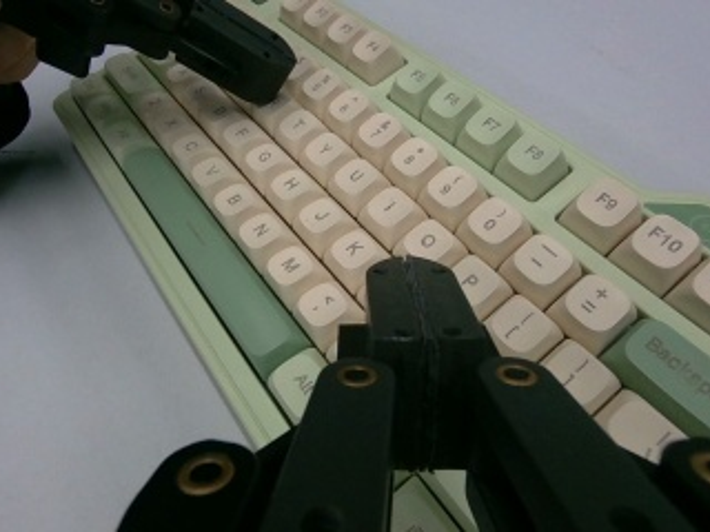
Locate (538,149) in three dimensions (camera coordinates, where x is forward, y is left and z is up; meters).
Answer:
(0.156, -0.059, 0.038)

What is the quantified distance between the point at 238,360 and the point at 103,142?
0.131 m

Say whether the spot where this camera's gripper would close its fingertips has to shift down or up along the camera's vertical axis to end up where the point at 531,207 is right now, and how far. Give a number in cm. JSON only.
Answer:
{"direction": "up", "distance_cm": 2.6}

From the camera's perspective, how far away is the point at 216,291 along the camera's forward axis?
15.8 cm

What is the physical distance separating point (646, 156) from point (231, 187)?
0.550 feet

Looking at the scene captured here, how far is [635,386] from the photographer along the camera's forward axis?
0.394ft

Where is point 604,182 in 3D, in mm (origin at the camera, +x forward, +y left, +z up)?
(144, -76, 25)

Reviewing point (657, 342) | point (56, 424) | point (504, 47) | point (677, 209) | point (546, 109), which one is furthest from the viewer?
point (504, 47)

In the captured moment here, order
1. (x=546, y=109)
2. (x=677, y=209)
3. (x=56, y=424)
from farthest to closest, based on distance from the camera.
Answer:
1. (x=546, y=109)
2. (x=56, y=424)
3. (x=677, y=209)

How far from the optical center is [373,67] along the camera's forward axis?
197mm

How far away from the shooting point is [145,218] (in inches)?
7.28

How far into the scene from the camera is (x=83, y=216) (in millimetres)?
223

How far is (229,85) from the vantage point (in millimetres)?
183

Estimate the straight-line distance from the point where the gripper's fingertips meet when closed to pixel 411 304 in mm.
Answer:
25

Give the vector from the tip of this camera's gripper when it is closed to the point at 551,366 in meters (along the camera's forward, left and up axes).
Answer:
(0.013, -0.041, -0.020)

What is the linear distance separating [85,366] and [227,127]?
10.7 cm

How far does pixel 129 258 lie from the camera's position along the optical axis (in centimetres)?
20.6

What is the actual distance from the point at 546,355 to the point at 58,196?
0.228 meters

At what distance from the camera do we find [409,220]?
15.7 centimetres

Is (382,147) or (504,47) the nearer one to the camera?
(382,147)

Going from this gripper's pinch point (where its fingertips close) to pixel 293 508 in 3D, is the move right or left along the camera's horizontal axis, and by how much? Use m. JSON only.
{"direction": "left", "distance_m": 0.017}

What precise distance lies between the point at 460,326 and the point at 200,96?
177mm

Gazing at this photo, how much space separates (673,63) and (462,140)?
135mm

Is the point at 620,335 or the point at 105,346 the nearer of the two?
the point at 620,335

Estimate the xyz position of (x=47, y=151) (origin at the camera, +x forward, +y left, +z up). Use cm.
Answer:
(25.2, 16.0, 6.0)

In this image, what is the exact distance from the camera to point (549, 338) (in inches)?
5.08

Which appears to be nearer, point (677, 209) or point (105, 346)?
point (677, 209)
